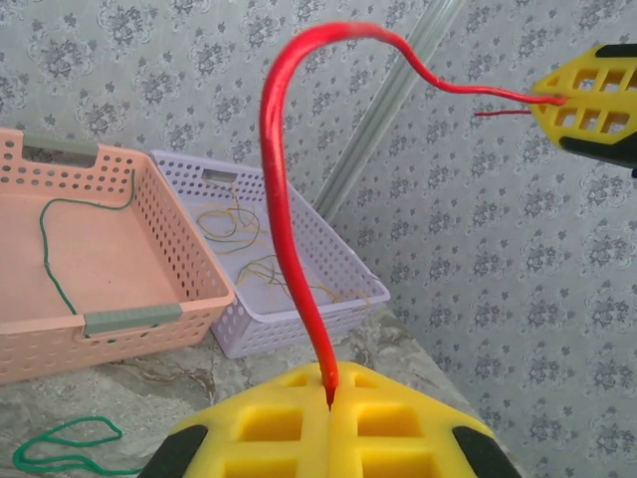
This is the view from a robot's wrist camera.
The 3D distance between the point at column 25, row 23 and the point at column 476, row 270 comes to 0.712 metres.
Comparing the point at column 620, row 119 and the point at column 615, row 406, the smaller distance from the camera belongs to the point at column 620, row 119.
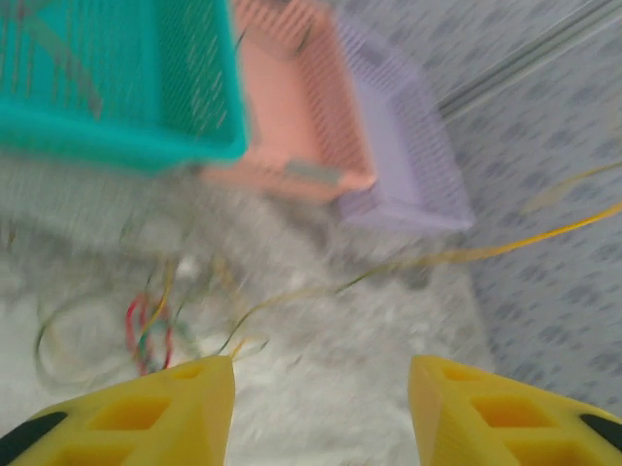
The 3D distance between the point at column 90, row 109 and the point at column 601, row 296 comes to 0.790 metres.
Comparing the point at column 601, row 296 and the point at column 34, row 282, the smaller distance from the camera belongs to the point at column 34, row 282.
